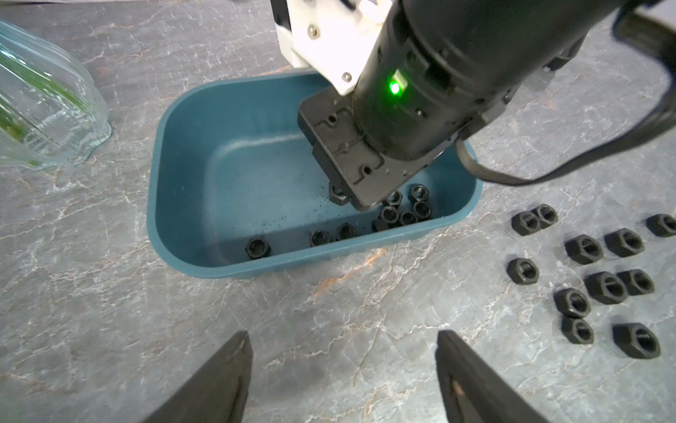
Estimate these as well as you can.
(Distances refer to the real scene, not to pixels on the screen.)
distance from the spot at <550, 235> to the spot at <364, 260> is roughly 19.6 centimetres
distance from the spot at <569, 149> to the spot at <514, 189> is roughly 11.1 centimetres
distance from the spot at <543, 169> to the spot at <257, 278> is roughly 33.6 centimetres
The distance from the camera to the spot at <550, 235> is 24.4 centimetres.
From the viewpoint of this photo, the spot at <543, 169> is 28.0 centimetres away.
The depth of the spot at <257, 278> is 20.6 centimetres.
